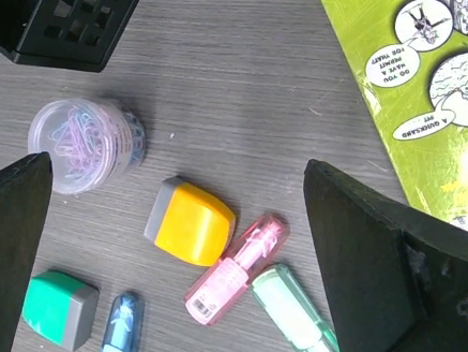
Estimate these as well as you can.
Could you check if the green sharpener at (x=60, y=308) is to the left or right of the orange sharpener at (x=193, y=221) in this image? Left.
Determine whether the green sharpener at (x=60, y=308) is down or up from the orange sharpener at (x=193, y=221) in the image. Down.
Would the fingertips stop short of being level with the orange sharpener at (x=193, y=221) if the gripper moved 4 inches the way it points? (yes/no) No.
